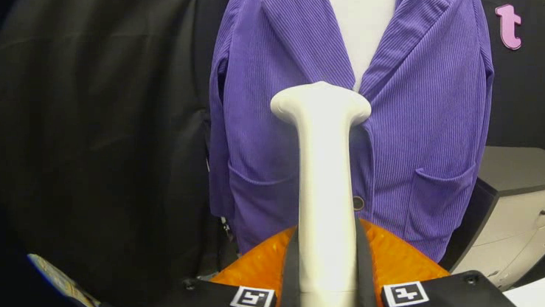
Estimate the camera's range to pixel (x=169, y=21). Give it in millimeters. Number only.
832

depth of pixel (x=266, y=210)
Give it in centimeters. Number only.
34.7

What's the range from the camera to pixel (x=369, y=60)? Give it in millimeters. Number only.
280

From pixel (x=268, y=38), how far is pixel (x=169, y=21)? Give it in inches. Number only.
33.4

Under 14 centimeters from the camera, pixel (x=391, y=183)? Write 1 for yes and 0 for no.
0

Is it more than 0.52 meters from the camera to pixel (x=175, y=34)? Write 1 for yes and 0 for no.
1

